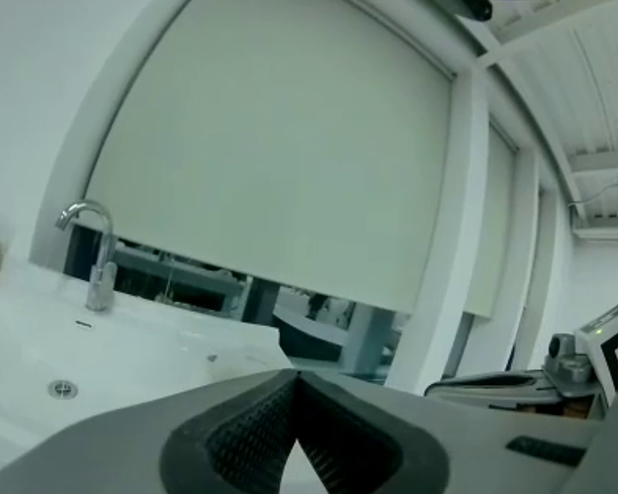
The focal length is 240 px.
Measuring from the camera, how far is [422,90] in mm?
1175

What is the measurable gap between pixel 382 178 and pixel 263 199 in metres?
0.573

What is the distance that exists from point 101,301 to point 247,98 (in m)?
0.827

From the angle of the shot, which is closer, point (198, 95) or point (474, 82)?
point (198, 95)

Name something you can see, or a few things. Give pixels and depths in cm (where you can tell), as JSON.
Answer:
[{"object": "basin", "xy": [25, 342]}, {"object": "chrome tap", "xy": [101, 283], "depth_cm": 41.4}, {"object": "pale roller blind", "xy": [274, 137], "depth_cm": 84.7}]

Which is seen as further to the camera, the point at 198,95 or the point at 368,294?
the point at 368,294

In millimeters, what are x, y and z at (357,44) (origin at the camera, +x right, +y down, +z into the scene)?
(264, -1028, 991)

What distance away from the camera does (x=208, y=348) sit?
0.510 meters

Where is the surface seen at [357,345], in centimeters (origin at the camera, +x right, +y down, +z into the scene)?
(32.1, 63.4, 145.1)

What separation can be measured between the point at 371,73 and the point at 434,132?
49.3 centimetres

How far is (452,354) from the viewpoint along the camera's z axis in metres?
1.675

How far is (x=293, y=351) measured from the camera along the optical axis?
4.793 feet

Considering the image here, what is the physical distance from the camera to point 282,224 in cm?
87.5

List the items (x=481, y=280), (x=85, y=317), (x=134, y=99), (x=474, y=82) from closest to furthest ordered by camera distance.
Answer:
(x=85, y=317), (x=134, y=99), (x=474, y=82), (x=481, y=280)

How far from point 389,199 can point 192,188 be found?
844 mm

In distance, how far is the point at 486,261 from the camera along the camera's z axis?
58.42 inches

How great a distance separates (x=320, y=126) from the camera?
3.020 feet

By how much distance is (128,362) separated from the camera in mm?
352
